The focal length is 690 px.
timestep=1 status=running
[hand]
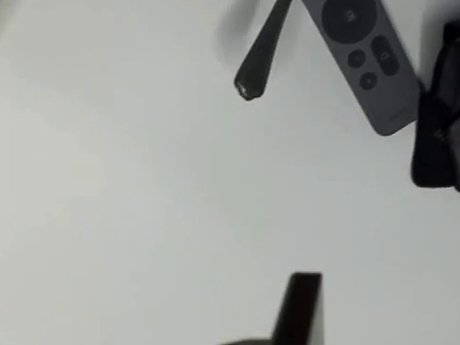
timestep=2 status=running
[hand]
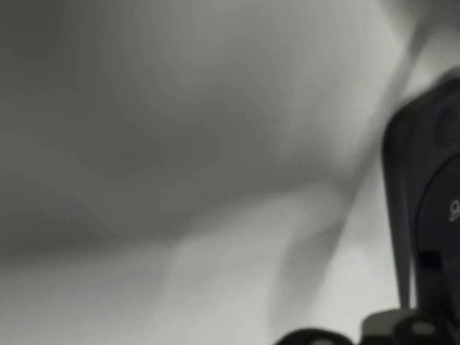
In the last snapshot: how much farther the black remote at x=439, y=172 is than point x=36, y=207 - 64 mm.
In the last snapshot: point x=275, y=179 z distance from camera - 180 mm.
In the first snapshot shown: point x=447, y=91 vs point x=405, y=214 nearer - Point x=447, y=91.
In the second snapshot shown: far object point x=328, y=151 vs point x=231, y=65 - Point x=328, y=151.
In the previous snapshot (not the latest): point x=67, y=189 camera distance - 508 mm.
